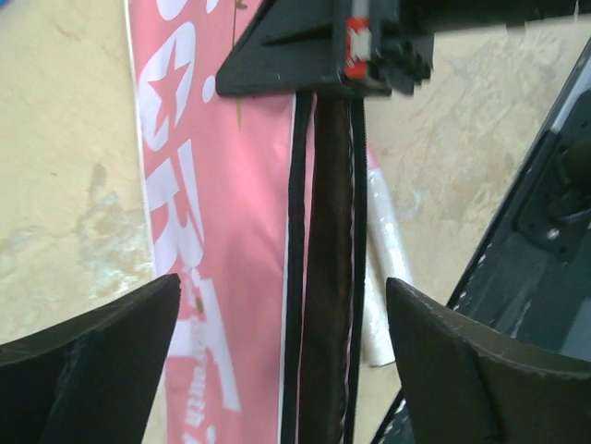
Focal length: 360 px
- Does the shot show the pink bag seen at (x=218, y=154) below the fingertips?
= no
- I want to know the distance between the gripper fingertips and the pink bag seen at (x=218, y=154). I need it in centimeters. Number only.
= 10.0
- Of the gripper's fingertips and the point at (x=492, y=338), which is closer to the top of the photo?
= the gripper's fingertips
